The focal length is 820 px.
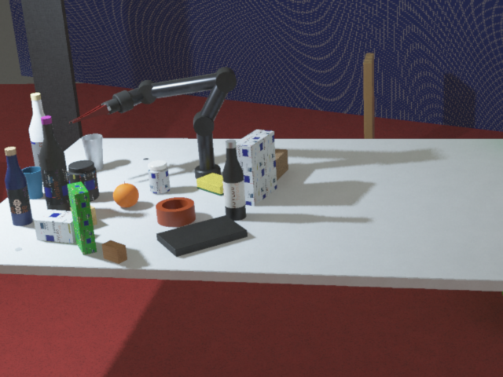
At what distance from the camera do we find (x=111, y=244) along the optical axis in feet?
7.052

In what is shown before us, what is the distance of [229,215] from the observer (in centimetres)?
235.6

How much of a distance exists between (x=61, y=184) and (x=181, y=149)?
2.169 feet

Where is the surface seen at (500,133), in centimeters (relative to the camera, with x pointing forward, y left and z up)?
(528.5, -160.0, 35.6)

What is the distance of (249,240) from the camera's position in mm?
2223

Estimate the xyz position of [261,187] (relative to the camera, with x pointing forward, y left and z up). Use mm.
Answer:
(2475, -30, 4)

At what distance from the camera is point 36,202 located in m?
2.590

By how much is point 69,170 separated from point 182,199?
392mm

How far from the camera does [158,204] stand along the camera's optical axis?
2.379 m

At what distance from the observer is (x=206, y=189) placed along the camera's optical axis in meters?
2.587

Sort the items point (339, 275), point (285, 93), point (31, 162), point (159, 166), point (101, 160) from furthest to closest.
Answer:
point (285, 93) → point (31, 162) → point (101, 160) → point (159, 166) → point (339, 275)

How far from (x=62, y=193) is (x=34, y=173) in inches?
7.54

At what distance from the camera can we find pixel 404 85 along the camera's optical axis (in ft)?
18.325

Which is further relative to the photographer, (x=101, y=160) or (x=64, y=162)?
(x=101, y=160)

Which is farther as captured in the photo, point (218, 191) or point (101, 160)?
point (101, 160)

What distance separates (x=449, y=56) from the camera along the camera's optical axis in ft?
17.518

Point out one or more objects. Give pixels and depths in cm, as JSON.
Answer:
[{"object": "box", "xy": [82, 217], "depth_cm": 216.5}]

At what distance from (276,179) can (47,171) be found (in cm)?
69.2
